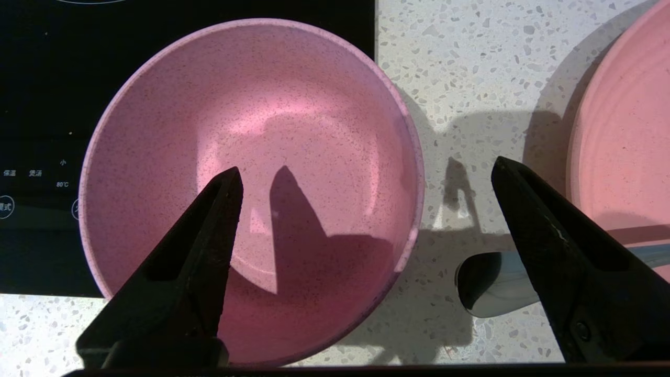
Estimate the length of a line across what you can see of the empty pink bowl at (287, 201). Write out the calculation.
Actual size ≈ 11.3 cm
Endpoints: (108, 106), (405, 264)
Size in the image = sqrt((405 - 108)^2 + (264 - 106)^2) = 336 px
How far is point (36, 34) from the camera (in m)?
0.20
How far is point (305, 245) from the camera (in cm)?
15.2
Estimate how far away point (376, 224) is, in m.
0.15
